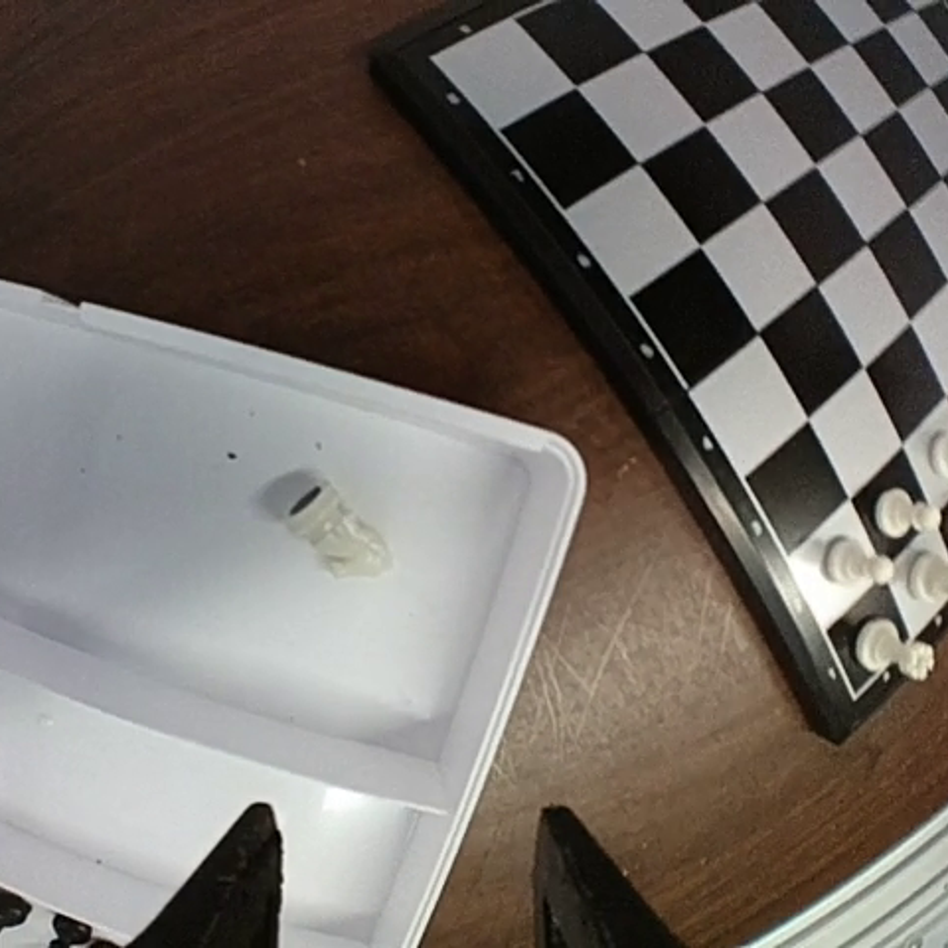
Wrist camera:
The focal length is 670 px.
Before approaching the board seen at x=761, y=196, the arm must first move 11.4 centimeters right and 10.0 centimeters up.
Right now, the white pawn seen at x=879, y=646 is 18.2 centimeters from the gripper tips.
The approach-axis offset between the TCP and the board is 14.3 centimeters.
The divider seen at x=360, y=769 is located 9.4 centimeters from the end effector's fingertips.
Along the tool axis, the white tray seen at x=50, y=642 sits beyond the tool tip by 9.0 centimeters.
Horizontally, the white tray is offset from the gripper to the left.
